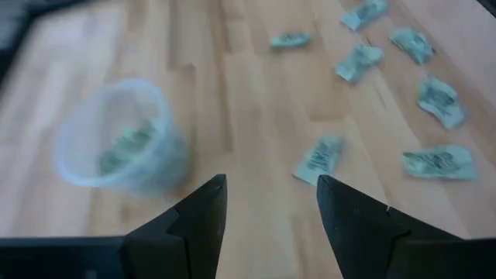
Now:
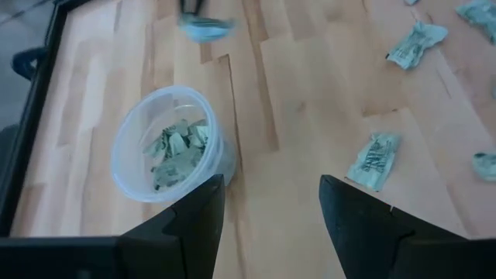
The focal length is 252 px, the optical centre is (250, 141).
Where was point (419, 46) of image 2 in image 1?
[360, 63]
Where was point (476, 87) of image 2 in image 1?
[405, 99]
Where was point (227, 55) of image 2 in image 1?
[191, 64]
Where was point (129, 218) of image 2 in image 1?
[71, 219]
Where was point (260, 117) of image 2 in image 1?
[218, 120]
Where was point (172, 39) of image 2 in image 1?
[140, 48]
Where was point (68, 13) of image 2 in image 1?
[36, 20]
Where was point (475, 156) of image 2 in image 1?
[404, 155]
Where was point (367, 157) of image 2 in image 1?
[313, 157]
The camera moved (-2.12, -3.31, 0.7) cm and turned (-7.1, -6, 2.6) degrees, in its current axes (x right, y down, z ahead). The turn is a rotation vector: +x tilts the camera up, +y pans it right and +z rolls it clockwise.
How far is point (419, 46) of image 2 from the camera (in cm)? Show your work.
Match in image 1: (360, 63)
Lens distortion: small
With the camera's turn undone = (360, 63) rotated by (7.1, 6, -2.6) degrees = (395, 16)
Shift in y = 16 - 46 = -30 px
Pixels from centre = 16 - 141 = -125 px
Depth = (focal length * move down - pixels from centre * move ahead) / shift = (252 * (-3.31) - (-125) * 0.7) / (-30) = (-834.12 - (-87.5)) / (-30) = -746.62 / (-30) = 24.9 cm
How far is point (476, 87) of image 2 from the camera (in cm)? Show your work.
Match in image 1: (405, 99)
Lens distortion: small
With the camera's turn undone = (405, 99) rotated by (7.1, 6, -2.6) degrees = (447, 53)
Shift in y = 53 - 87 = -34 px
Pixels from centre = 53 - 141 = -88 px
Depth = (focal length * move down - pixels from centre * move ahead) / shift = (252 * (-3.31) - (-88) * 0.7) / (-34) = (-834.12 - (-61.6)) / (-34) = -772.52 / (-34) = 22.7 cm
